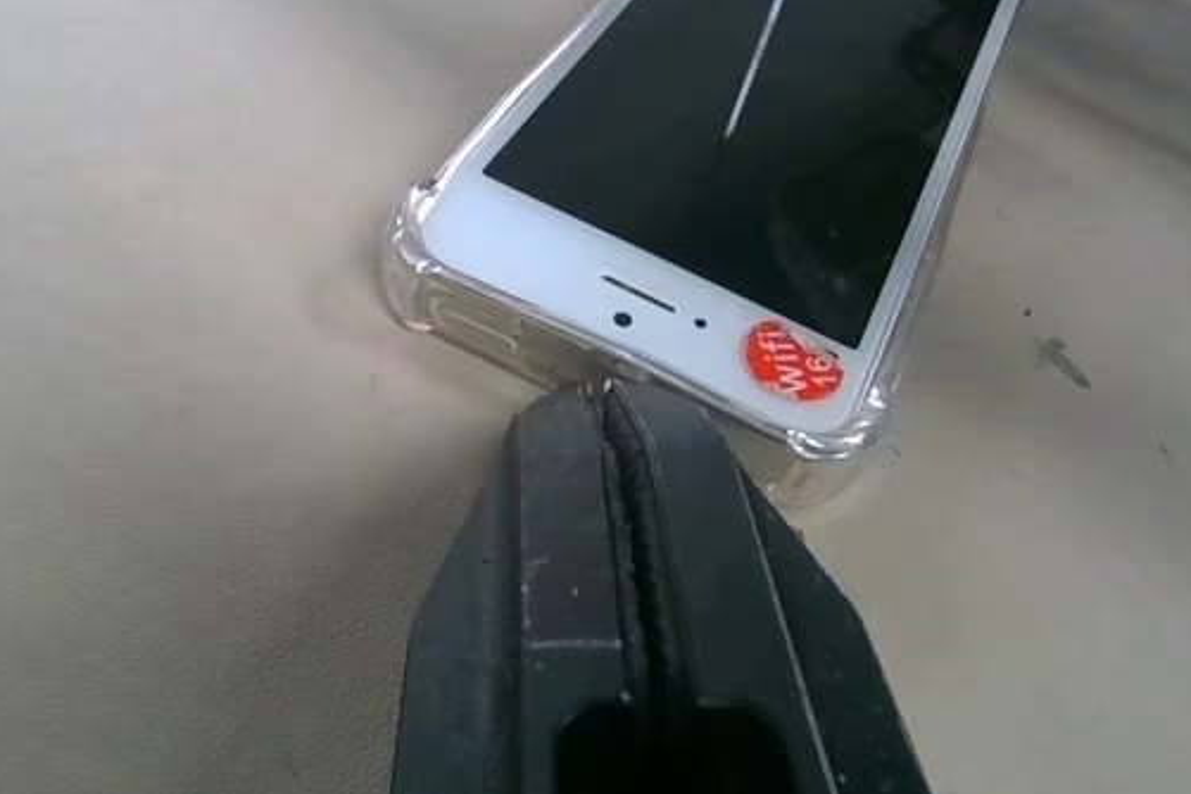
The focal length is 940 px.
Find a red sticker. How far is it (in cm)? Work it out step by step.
Pixel: (788, 367)
Edge pixels: (747, 339), (834, 394)
Apparent span = √((834 − 747)² + (394 − 339)²) = 103 px
Actual span ≈ 1.1 cm
Depth = focal length × actual span / apparent span = 940 × 1.1 / 103 = 10.0 cm
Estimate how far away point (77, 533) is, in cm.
8.9
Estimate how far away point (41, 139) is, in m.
0.117
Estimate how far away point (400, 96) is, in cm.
13.0
